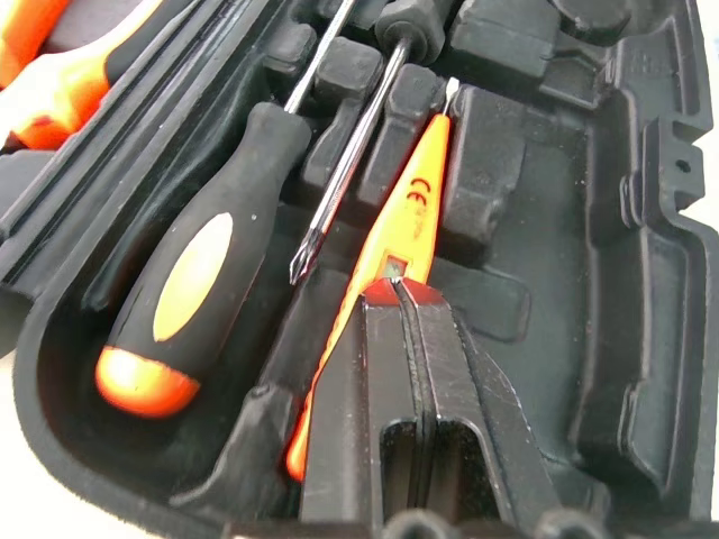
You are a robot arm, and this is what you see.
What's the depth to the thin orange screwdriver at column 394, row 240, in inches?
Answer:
about 4.3 in
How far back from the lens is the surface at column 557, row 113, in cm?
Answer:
about 15.6 cm
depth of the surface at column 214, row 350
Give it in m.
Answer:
about 0.095 m
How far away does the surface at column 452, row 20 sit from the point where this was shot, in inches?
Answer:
about 6.1 in
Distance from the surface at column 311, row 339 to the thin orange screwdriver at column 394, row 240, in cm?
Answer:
about 3.1 cm
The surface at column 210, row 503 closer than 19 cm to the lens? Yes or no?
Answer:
yes
